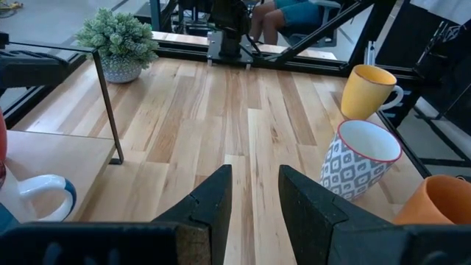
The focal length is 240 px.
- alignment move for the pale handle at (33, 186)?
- Left: 170 mm, then down: 47 mm.
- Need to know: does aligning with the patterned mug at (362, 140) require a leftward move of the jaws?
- No.
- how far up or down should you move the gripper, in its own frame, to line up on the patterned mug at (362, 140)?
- Down: 75 mm.
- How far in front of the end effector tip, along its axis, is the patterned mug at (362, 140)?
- 236 mm.
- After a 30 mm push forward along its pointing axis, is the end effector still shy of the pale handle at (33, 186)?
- Yes.
